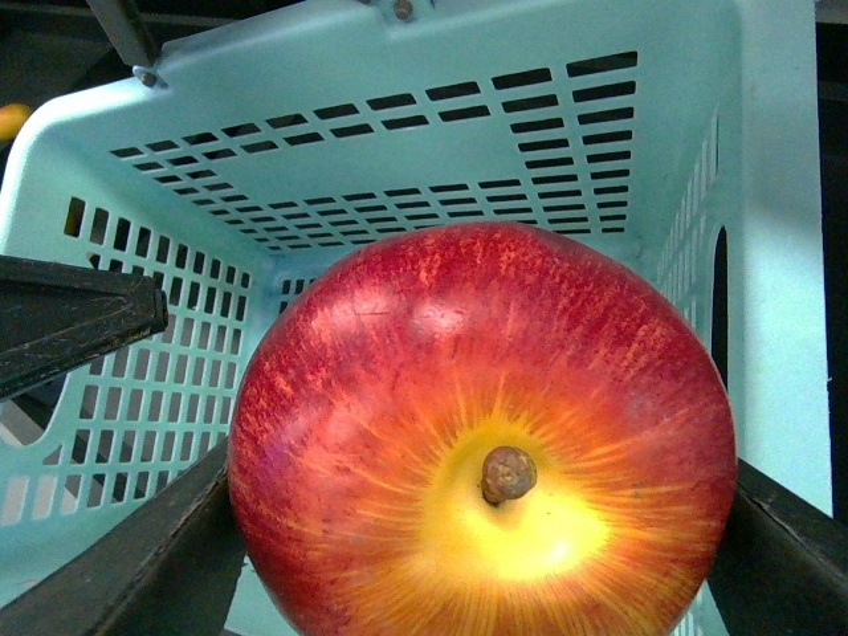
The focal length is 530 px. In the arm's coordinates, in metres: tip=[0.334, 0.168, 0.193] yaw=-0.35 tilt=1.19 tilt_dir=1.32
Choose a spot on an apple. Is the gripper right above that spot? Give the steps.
Apple: pixel (485, 412)
Going straight down, the gripper lands at: (465, 442)
Error right in the picture ~ 0.007 m
Error up in the picture ~ -0.011 m (measured in the arm's xy plane; from this camera angle, the point appears above the landing spot)
Picture right, in the arm's axes = (cos(yaw), sin(yaw)) = (cos(-0.35), sin(-0.35)) = (0.939, -0.343)
Picture up, in the arm's axes = (-sin(yaw), cos(yaw)) = (0.343, 0.939)
Move = error right * picture right + error up * picture up = 0.007 * (0.939, -0.343) + (-0.011) * (0.343, 0.939) = (0.003, -0.013) m
New position = tip + move = (0.334, 0.168) + (0.003, -0.013) = (0.337, 0.155) m
Distance to move = sqrt(0.003**2 + (-0.013)**2) = 0.013 m
Lined up (within 0.02 m)? 0.013 < 0.02, so yes
